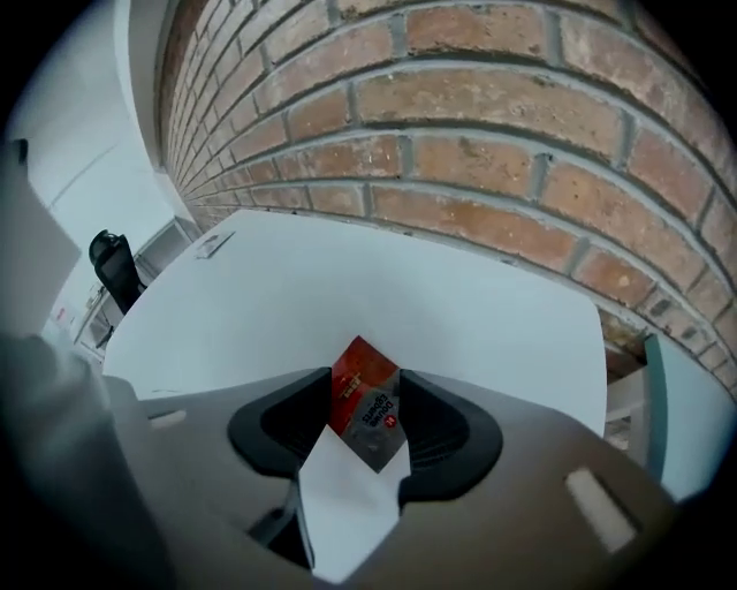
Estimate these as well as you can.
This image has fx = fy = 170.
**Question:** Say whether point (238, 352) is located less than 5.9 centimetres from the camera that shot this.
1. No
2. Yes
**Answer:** 1

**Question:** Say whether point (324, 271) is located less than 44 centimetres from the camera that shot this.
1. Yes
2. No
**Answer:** 1

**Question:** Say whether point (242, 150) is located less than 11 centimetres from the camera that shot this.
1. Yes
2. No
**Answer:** 2

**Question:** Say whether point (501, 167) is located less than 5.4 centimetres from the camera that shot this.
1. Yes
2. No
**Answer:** 2

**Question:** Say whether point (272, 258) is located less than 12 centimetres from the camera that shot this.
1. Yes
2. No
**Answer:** 2

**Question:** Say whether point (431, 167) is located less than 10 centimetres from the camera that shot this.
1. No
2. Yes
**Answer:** 1

